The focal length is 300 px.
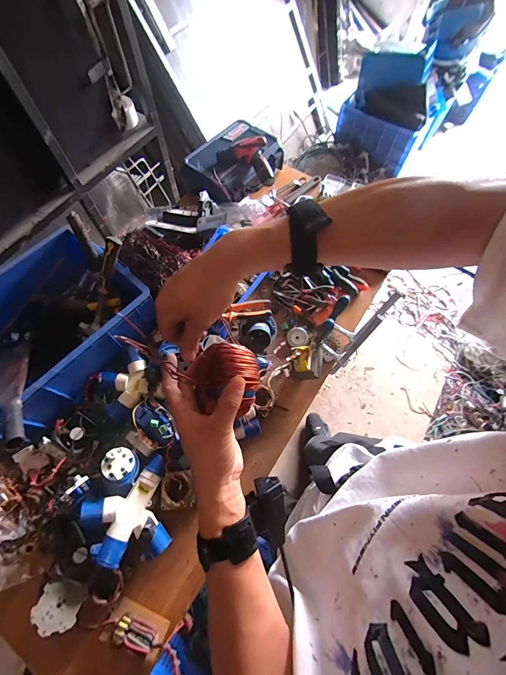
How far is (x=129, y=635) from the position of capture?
60.0 cm

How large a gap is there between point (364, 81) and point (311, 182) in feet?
4.91

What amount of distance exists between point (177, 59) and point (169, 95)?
17.5 cm

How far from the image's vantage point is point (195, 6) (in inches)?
64.84

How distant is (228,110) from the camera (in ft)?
5.99

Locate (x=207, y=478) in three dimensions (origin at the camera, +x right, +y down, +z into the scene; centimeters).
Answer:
(-4.4, 13.6, 29.1)

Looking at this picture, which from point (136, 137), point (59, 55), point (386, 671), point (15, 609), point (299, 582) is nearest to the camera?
point (386, 671)

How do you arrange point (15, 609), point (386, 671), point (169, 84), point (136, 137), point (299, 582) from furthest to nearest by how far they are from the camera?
point (169, 84)
point (136, 137)
point (15, 609)
point (299, 582)
point (386, 671)

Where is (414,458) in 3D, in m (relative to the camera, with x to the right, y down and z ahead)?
(0.195, 0.145, 0.363)

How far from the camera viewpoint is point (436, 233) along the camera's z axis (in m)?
0.25

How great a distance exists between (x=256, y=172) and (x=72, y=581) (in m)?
1.26

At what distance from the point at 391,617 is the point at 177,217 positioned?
3.367 ft

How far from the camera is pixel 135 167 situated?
1.38m

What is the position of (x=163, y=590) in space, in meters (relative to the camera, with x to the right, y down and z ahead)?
(-0.203, 0.572, 0.680)

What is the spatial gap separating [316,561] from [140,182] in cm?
158.1

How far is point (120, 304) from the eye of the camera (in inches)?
34.32

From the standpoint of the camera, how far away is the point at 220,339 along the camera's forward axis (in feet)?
2.74

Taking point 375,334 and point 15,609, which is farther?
point 375,334

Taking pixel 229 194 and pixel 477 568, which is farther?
pixel 229 194

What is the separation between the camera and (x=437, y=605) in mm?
199

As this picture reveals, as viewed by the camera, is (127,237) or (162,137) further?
(162,137)

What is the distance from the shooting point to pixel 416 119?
208.6 centimetres

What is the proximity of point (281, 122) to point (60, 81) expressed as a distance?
1.81 m
